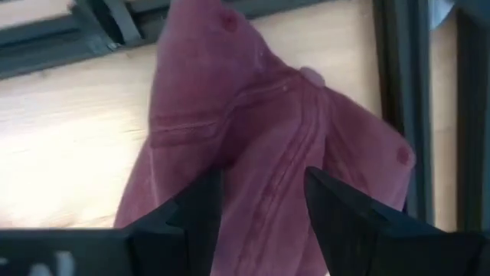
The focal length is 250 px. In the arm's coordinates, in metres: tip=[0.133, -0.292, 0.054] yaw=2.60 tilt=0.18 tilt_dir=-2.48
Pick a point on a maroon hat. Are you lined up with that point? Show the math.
Maroon hat: pixel (260, 131)
Going straight down, the gripper lands at: (261, 165)
Error right in the picture ≈ 0.000 m
Error up in the picture ≈ 0.017 m
Picture right, in the arm's axes = (cos(yaw), sin(yaw)) = (cos(2.60), sin(2.60)) = (-0.857, 0.516)
Picture up, in the arm's axes = (-sin(yaw), cos(yaw)) = (-0.516, -0.857)
Move = error right · picture right + error up · picture up = 0.000 · (-0.857, 0.516) + 0.017 · (-0.516, -0.857) = (-0.009, -0.015) m
Goal = tip + move = (0.133, -0.292) + (-0.009, -0.015) = (0.124, -0.307) m
Length of the move = √((-0.009)² + (-0.015)²) = 0.017 m
Lined up (within 0.02 m)? 0.017 < 0.02, so yes
